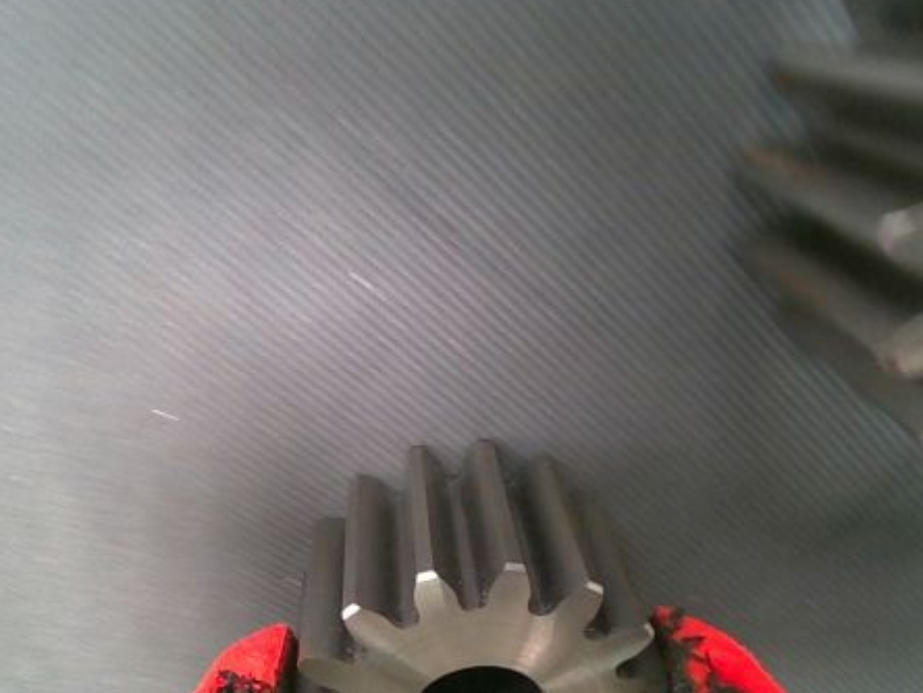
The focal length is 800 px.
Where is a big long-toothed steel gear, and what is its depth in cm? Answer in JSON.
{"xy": [470, 637], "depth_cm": 8.0}
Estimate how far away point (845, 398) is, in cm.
10.3
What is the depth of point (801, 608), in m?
0.12
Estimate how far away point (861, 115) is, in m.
0.07
